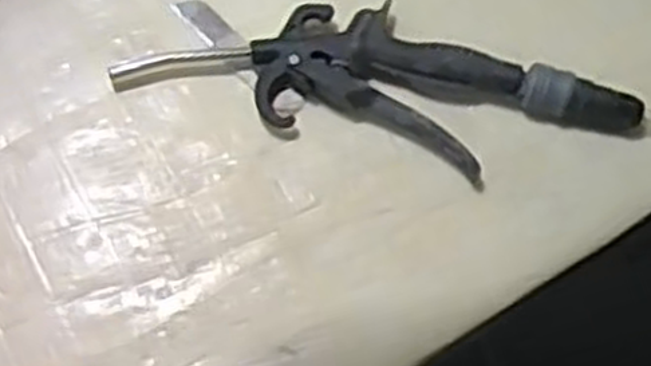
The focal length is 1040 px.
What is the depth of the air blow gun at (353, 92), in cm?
63.6
